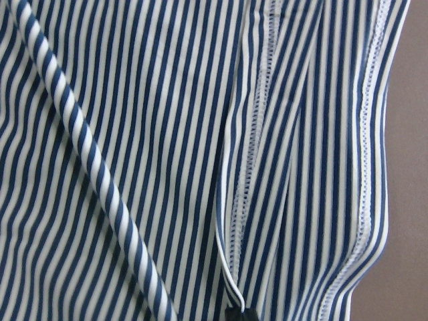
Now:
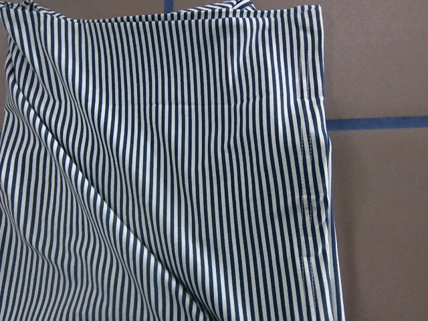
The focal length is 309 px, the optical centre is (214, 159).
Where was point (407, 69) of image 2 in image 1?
out of view
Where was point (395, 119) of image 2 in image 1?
out of view
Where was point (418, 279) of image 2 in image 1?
out of view
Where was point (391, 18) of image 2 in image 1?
out of view
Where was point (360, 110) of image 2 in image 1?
out of view
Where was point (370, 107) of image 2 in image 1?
out of view
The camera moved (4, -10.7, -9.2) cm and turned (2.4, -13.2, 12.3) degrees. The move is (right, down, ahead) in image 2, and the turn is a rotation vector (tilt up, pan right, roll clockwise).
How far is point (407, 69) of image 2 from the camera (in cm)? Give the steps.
Same point in image 1: out of view, so can't triangulate
Depth by eye ≈ 26.2 cm
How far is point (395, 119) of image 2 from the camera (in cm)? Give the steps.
Same point in image 1: out of view, so can't triangulate
Depth by eye ≈ 25.7 cm
